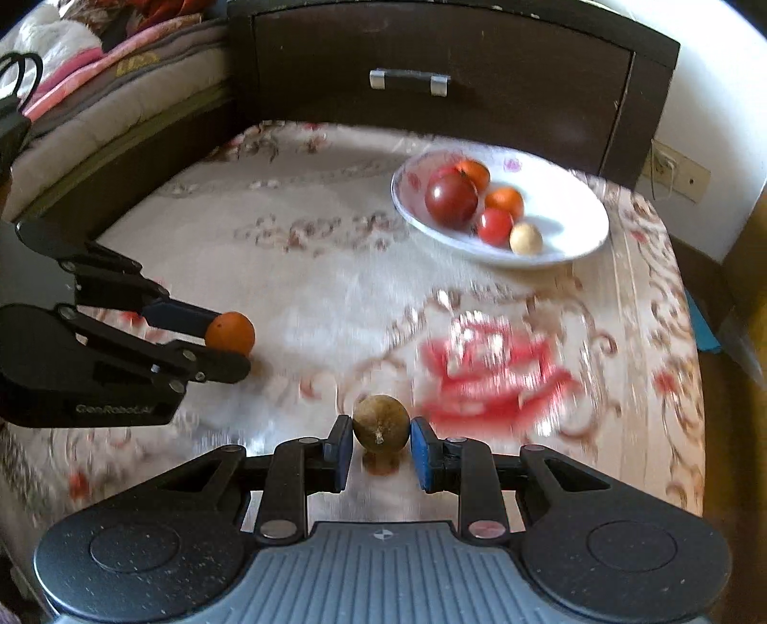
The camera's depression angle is 49°.
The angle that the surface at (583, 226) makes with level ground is 43°.
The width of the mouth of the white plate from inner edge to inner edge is 17.4 cm.
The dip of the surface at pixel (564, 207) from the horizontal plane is 34°.
